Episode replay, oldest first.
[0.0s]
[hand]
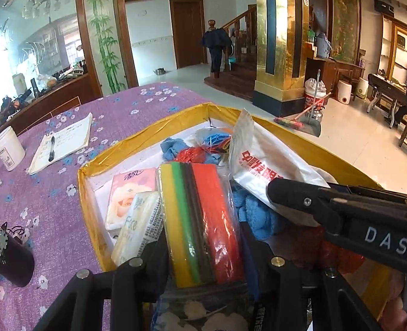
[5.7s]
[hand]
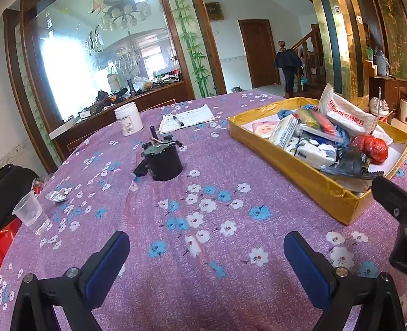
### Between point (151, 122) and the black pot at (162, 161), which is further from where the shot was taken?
point (151, 122)

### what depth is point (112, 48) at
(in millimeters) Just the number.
1121

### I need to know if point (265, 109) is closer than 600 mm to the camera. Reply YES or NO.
YES.

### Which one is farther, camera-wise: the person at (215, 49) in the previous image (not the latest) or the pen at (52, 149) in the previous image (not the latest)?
person

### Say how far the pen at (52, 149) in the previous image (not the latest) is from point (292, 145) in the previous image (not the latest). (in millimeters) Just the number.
492

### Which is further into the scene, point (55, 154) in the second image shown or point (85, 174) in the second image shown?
point (55, 154) in the second image shown

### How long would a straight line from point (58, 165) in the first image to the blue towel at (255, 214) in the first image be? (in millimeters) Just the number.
371

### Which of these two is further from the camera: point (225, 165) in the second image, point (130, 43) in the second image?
point (130, 43) in the second image

